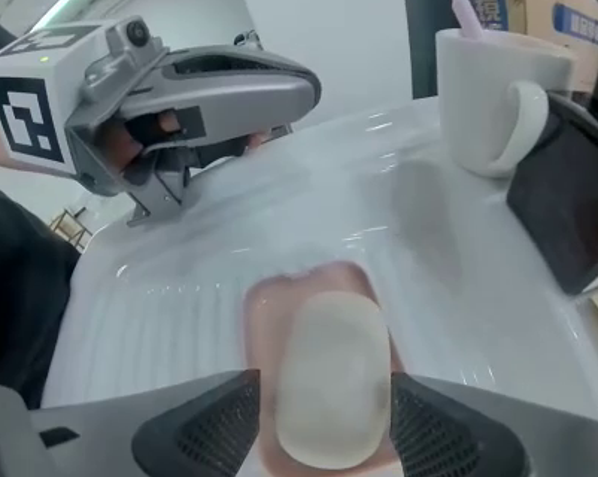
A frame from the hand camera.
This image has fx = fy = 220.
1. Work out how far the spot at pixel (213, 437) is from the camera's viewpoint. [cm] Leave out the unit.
6.1
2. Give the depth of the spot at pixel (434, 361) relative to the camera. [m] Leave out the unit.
0.087
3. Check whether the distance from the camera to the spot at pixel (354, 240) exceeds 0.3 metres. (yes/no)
no
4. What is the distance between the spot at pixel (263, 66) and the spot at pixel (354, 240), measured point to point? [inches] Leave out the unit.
4.8
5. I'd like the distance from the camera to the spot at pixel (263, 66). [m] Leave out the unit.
0.121
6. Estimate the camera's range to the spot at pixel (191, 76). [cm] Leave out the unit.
10.5
